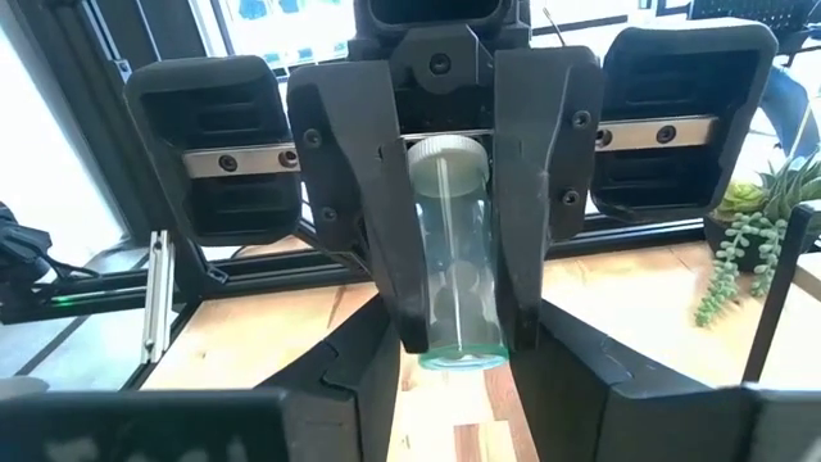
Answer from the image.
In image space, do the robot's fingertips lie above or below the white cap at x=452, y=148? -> below
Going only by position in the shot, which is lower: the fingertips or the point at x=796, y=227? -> the fingertips
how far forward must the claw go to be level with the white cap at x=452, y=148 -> 1.1 centimetres
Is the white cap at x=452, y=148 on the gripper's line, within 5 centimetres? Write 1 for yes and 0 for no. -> 1
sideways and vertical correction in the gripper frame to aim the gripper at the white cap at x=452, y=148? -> 0.2 centimetres to the left and 3.8 centimetres up
